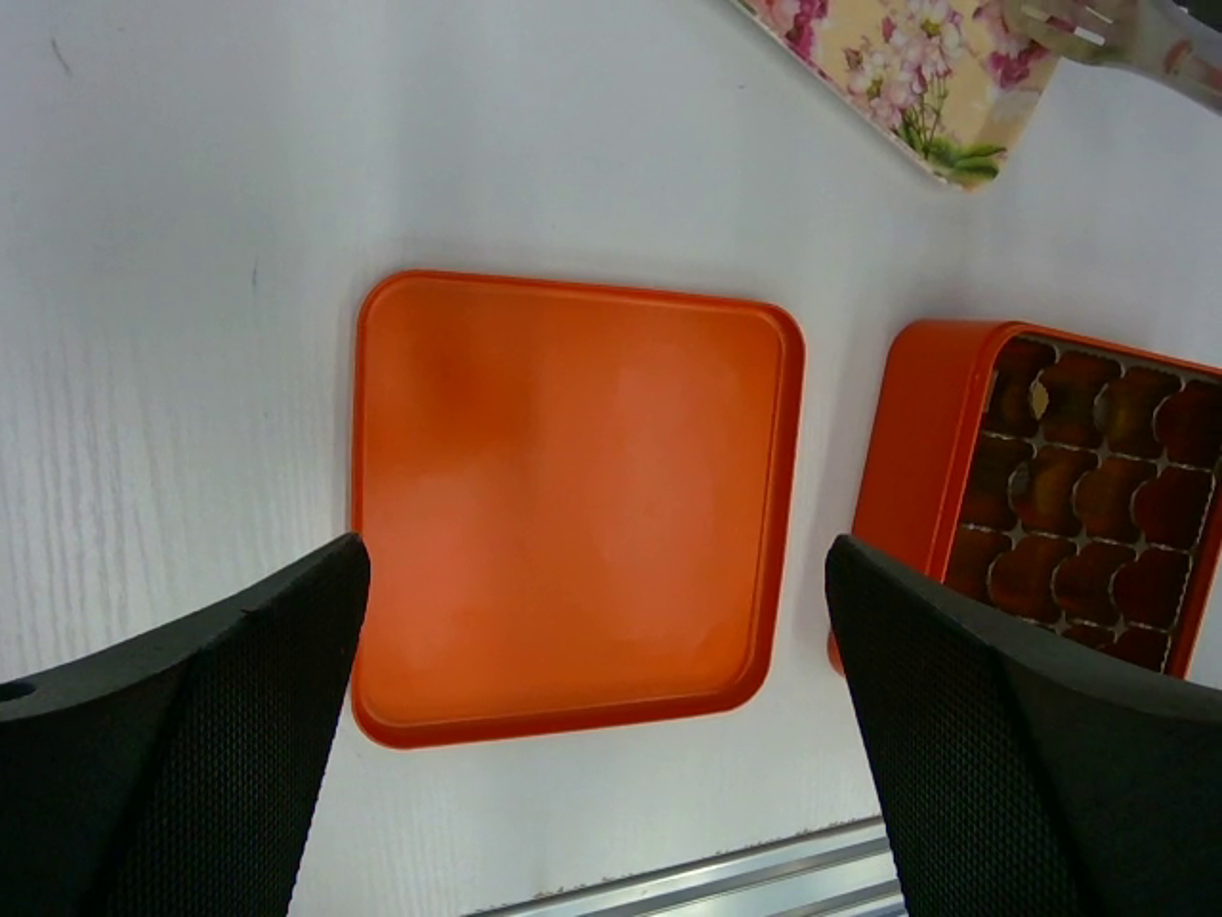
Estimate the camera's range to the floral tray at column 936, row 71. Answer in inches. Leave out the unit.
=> 13.0
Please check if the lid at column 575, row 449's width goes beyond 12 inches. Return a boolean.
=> false
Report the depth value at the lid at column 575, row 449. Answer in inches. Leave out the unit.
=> 12.1
